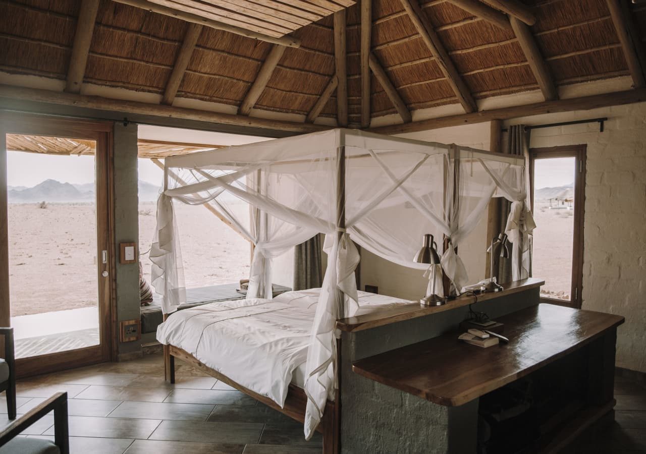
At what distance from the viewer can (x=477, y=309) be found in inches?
128

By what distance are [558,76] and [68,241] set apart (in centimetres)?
497

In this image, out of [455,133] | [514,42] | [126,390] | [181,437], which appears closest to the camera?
[181,437]

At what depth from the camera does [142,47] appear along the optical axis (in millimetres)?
4418

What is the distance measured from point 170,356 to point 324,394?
1897mm

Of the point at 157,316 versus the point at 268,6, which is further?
the point at 157,316

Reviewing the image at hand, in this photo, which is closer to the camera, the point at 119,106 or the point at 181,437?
the point at 181,437

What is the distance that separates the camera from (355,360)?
2477mm

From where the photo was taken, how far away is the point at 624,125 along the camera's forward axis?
4145 mm

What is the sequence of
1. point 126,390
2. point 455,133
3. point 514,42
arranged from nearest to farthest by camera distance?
point 126,390 < point 514,42 < point 455,133

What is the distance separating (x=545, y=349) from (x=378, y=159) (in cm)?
145

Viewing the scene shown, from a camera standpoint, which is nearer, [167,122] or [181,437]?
[181,437]

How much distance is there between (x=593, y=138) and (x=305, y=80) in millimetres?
3164

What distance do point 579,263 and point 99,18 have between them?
492 centimetres

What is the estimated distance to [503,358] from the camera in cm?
247

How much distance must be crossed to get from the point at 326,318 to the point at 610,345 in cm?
217

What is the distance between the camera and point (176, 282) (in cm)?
405

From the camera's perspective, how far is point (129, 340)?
4609mm

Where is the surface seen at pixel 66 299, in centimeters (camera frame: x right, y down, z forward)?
(-240, 68, 436)

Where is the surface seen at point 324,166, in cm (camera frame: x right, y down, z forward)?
(1, -36, 277)

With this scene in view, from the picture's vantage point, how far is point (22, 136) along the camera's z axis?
13.3ft

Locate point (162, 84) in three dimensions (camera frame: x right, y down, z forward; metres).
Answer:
(-1.66, -1.47, 4.81)

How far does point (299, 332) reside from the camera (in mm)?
3322
